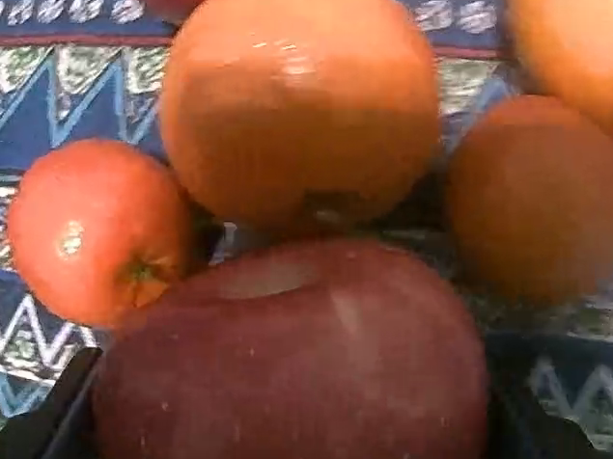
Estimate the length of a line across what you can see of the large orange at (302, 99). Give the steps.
True span ~ 5.7 cm
Opposite edges: (160, 115), (436, 84)
Apparent span = sqrt((436 - 160)**2 + (115 - 84)**2) = 278 px
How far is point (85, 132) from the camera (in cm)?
17.5
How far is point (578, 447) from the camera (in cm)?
7.8
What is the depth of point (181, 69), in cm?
11.9
